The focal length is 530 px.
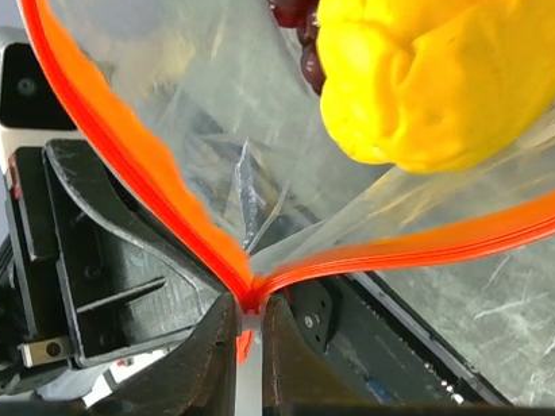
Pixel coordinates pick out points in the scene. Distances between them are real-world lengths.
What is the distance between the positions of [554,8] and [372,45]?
4.8 centimetres

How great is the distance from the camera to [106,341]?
21.5 centimetres

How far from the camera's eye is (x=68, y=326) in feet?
0.733

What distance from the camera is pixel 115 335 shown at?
0.218 meters

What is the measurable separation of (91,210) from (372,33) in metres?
0.125

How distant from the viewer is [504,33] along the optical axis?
140 mm

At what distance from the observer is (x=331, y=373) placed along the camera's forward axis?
0.089 m

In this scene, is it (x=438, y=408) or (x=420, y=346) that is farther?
(x=420, y=346)

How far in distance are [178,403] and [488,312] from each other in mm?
245

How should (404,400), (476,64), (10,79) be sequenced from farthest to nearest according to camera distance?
1. (404,400)
2. (10,79)
3. (476,64)

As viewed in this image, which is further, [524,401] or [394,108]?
[524,401]

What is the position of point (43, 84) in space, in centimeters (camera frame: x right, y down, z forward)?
(-10.7, -5.7, 24.5)

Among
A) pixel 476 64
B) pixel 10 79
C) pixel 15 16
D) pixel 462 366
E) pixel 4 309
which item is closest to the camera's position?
pixel 476 64

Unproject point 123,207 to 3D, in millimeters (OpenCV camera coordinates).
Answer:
(-62, 0, 212)

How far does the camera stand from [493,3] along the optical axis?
0.452ft

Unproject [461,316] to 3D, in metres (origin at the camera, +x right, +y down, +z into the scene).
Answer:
(0.105, 0.062, 0.300)

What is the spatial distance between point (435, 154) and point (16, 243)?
177mm

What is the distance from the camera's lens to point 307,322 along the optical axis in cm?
44.0

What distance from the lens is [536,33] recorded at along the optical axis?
0.468ft

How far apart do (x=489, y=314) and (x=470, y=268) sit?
2.6cm

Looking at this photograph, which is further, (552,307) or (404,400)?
(404,400)

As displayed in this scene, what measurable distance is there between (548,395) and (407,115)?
0.191 m

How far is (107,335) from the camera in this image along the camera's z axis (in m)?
0.216
